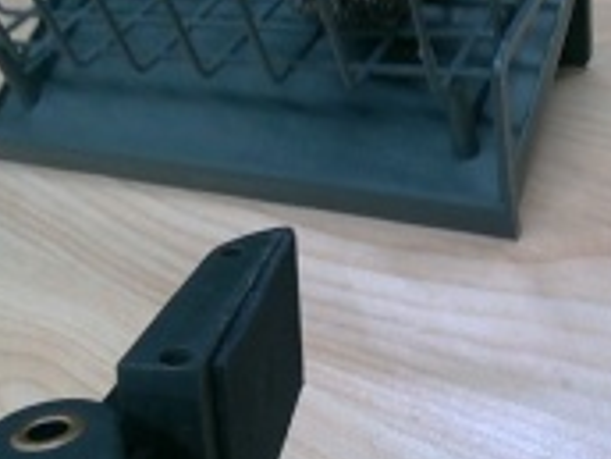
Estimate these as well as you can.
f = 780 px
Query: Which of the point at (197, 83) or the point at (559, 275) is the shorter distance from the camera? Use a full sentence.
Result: Checking the point at (197, 83) against the point at (559, 275), the one with less depth is the point at (559, 275).
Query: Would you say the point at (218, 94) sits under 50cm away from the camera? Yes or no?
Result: Yes
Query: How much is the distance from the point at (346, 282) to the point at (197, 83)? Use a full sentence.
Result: Taking depth into account, the point at (346, 282) and the point at (197, 83) are 10.5cm apart.
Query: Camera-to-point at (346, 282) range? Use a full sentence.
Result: The distance between the camera and the point at (346, 282) comes out to 23.7cm.
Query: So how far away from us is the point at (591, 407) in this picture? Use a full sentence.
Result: The scene depth at the point at (591, 407) is 18.1cm.
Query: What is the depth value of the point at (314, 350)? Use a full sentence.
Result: The point at (314, 350) sits 22.3cm from the camera.
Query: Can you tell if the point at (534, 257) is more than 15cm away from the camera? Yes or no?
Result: Yes
